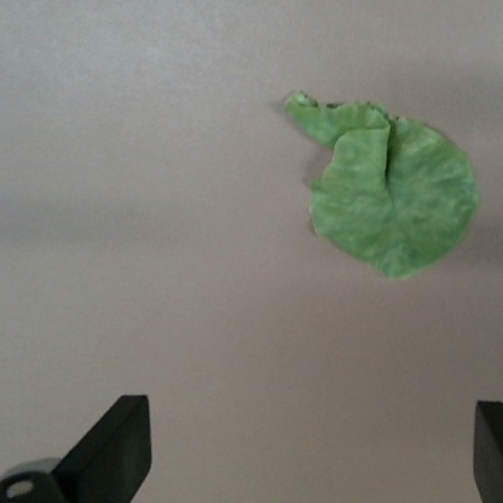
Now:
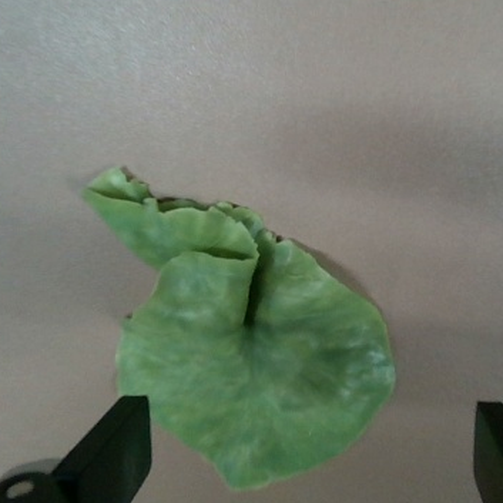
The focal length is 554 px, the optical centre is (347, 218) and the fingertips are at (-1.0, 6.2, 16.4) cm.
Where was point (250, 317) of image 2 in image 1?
[388, 167]
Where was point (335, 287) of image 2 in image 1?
[436, 139]
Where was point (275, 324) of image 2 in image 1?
[403, 168]
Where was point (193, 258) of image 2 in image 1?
[353, 134]
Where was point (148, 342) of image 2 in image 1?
[328, 195]
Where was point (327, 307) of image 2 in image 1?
[432, 152]
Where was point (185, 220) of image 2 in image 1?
[346, 111]
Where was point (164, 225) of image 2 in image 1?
[334, 117]
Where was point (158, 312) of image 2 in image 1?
[338, 169]
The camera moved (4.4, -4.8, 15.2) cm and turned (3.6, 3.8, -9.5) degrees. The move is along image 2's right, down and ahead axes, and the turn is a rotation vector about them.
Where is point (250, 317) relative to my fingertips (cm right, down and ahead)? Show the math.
Same point in image 1: (388, 167)
Lens distortion: small
With the camera's turn undone = (388, 167) rotated by (-3.6, -3.8, 9.5) degrees = (356, 206)
Parallax in y = 206 - 317 = -111 px
Pixels from centre = 206 - 218 = -12 px
Depth = (focal length * move down - pixels from centre * move ahead) / parallax = (554 * (-4.8) - (-12) * 15.2) / (-111) = (-2659.2 - (-182.4)) / (-111) = -2476.8 / (-111) = 22.3 cm
Right of the camera = (x - centre x) * depth / focal length = (250 - 347) * 22.3 / 554 = -3.9 cm
Down from the camera = (y - centre y) * depth / focal length = (317 - 218) * 22.3 / 554 = 4.0 cm
Offset = (right, down, depth) - fingertips = (-3.9, 4.0, 22.3) - (-1.0, 6.2, 16.4) = (-2.9, -2.2, 5.9) cm
Between the fingers? no
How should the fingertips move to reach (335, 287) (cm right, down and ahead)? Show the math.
Same point in image 1: (436, 139)
Lens distortion: small
With the camera's turn undone = (436, 139) rotated by (-3.6, -3.8, 9.5) degrees = (407, 187)
Parallax in y = 187 - 287 = -100 px
Pixels from centre = 187 - 218 = -31 px
Depth = (focal length * move down - pixels from centre * move ahead) / parallax = (554 * (-4.8) - (-31) * 15.2) / (-100) = (-2659.2 - (-471.2)) / (-100) = -2188 / (-100) = 21.9 cm
Right of the camera = (x - centre x) * depth / focal length = (335 - 347) * 21.9 / 554 = -0.5 cm
Down from the camera = (y - centre y) * depth / focal length = (287 - 218) * 21.9 / 554 = 2.7 cm
Offset = (right, down, depth) - fingertips = (-0.5, 2.7, 21.9) - (-1.0, 6.2, 16.4) = (0.5, -3.5, 5.5) cm
Between the fingers? no
